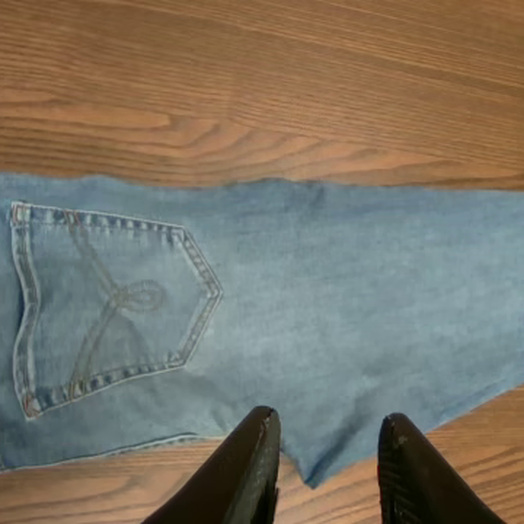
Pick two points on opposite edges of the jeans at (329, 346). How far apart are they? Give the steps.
Actual size: about 25.3 cm
Edges: (329, 473), (330, 184)
Size in the image = sqrt((330 - 329)^2 + (473 - 184)^2) = 289 px
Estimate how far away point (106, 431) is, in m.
0.35
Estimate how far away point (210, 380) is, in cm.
38.1
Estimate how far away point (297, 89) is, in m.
0.42
